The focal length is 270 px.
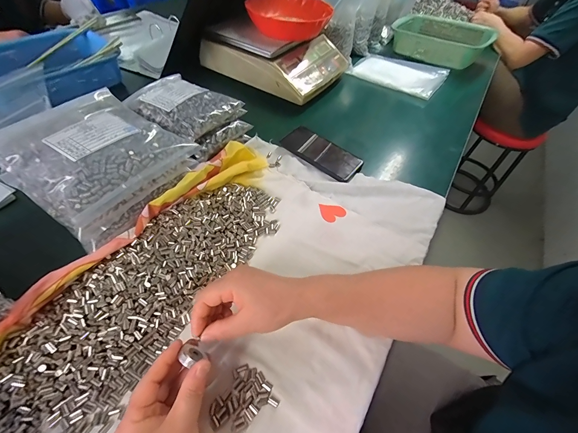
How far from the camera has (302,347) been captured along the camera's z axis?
321 millimetres

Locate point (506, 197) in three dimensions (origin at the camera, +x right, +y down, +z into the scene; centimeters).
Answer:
(112.7, -9.9, 139.7)

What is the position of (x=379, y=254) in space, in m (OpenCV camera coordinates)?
(0.138, 0.058, 0.409)

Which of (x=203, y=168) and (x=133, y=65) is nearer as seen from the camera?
(x=203, y=168)

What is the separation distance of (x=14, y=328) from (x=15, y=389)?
0.198 ft

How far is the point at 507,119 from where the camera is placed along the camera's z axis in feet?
3.651

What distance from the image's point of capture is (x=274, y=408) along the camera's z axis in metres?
0.283

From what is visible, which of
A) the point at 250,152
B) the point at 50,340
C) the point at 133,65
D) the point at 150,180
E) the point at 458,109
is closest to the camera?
the point at 50,340

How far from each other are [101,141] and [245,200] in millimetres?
213

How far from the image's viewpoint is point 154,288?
1.115ft

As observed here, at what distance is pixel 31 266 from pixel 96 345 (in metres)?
0.280

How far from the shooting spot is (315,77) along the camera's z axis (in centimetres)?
67.8

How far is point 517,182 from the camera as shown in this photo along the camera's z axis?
133.3 cm

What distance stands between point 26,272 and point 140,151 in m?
0.312

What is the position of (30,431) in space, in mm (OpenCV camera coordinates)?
(-247, 205, 258)

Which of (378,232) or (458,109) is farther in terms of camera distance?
(458,109)

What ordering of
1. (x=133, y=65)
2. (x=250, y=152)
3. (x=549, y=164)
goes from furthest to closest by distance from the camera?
1. (x=549, y=164)
2. (x=133, y=65)
3. (x=250, y=152)

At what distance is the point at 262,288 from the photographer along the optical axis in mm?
272

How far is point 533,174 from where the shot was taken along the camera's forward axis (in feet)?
4.230

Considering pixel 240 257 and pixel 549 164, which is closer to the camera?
pixel 240 257

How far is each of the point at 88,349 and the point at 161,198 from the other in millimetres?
205

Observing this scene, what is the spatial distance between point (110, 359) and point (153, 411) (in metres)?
0.106

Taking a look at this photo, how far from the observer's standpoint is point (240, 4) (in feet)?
2.056
